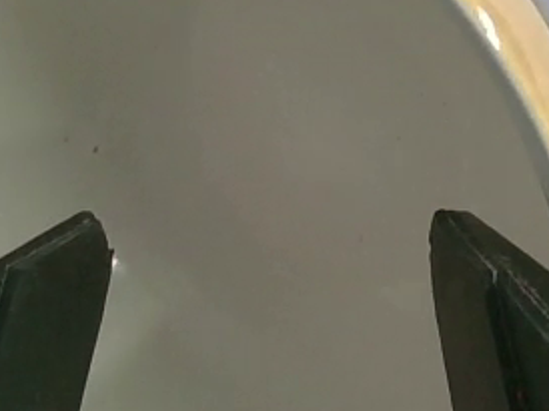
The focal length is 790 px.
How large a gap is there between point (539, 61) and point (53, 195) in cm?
15.6

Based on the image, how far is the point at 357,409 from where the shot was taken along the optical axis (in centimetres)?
22.3

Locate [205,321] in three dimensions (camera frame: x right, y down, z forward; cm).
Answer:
(-2.1, 3.6, 25.1)

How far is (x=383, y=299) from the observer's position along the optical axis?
0.221m

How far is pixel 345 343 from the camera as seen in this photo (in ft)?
0.751

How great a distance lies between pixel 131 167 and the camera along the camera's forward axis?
242 mm

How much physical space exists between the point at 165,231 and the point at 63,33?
0.069m

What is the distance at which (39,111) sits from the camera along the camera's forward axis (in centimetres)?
22.9

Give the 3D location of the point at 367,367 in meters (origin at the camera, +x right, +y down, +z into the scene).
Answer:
(0.026, 0.045, 0.223)

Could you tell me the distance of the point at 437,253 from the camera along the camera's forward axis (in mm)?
141

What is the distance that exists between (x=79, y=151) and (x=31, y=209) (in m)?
0.022

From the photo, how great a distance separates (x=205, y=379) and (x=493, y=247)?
0.148 meters

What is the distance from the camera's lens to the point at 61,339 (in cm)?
12.3

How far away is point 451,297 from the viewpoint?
5.11 inches

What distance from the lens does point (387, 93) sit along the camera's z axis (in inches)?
7.54

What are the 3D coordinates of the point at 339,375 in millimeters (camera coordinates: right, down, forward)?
(19, 48, 229)

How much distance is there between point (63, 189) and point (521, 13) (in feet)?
0.498
